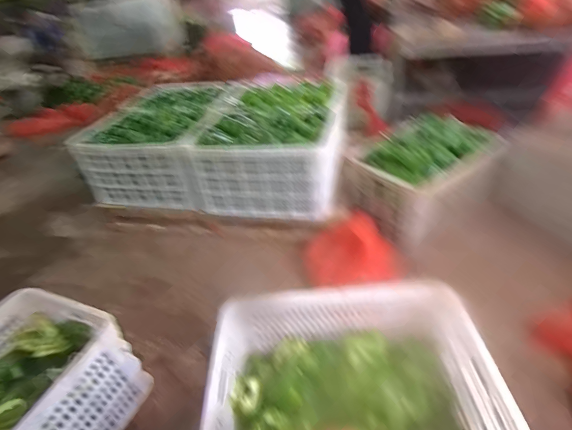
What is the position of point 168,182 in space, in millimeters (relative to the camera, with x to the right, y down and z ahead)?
(-461, -128, 1362)

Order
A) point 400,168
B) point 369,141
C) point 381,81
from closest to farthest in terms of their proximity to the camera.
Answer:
1. point 400,168
2. point 369,141
3. point 381,81

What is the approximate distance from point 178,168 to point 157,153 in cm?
9.6

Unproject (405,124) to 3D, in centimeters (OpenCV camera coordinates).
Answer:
(48.5, -36.9, 141.5)

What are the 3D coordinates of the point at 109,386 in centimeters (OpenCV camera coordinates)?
(-41.8, 40.7, 82.6)

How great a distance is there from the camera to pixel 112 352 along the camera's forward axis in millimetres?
812

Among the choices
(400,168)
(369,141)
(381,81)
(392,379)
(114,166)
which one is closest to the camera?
(392,379)

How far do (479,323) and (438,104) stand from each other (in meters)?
1.412

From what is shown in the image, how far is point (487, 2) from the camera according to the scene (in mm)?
1784

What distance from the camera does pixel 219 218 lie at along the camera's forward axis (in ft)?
4.596

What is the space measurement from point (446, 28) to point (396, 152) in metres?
1.049

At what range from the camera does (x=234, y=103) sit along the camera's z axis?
5.126ft

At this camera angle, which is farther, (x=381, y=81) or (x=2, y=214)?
(x=381, y=81)

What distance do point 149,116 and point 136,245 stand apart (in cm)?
53.1

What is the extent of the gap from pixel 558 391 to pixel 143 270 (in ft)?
4.479

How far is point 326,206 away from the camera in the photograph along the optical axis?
1.256m

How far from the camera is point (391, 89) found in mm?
1950

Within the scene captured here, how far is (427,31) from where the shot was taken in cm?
187.4

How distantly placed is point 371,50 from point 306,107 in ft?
5.274

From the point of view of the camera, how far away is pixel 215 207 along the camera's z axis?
134.6 cm

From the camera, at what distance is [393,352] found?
0.771 meters

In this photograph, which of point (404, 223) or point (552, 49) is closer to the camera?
point (404, 223)
